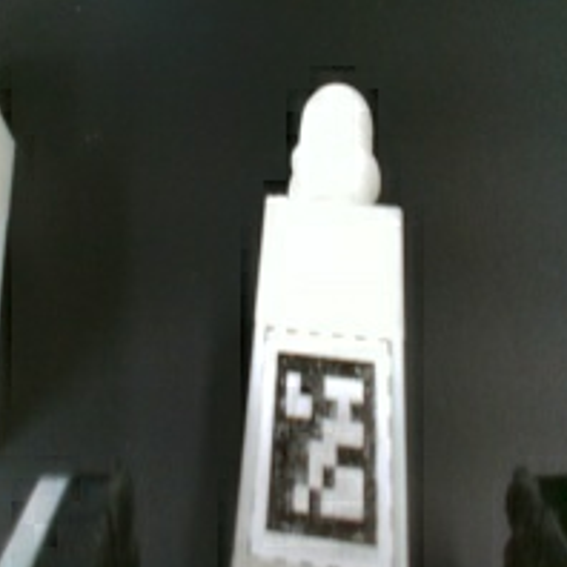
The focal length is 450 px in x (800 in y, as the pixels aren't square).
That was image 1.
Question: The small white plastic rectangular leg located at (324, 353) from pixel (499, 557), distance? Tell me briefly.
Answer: Roughly 5.4 centimeters.

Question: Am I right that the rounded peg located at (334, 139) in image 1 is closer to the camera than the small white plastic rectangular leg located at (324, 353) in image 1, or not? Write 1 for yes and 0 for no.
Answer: 0

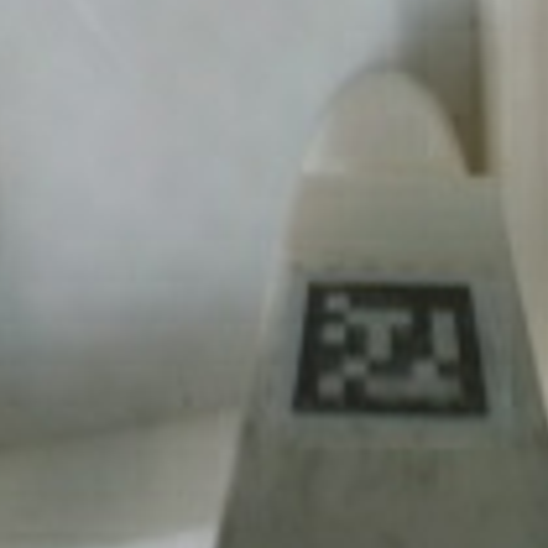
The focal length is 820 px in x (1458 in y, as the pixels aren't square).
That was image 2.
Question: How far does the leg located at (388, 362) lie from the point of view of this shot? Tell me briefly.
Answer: Roughly 9.3 centimeters from the viewpoint.

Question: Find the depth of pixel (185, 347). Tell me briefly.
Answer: Depth: 16.7 centimeters.

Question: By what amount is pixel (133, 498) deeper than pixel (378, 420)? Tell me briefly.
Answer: Around 7.2 centimeters deeper.

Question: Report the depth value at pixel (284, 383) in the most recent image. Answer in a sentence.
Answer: I'd estimate 8.9 centimeters.

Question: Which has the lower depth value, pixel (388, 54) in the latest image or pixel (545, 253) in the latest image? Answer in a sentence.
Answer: Pixel (545, 253) in the latest image is the nearer one.

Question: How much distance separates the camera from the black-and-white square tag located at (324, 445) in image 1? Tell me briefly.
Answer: Looks like 8.5 centimeters.

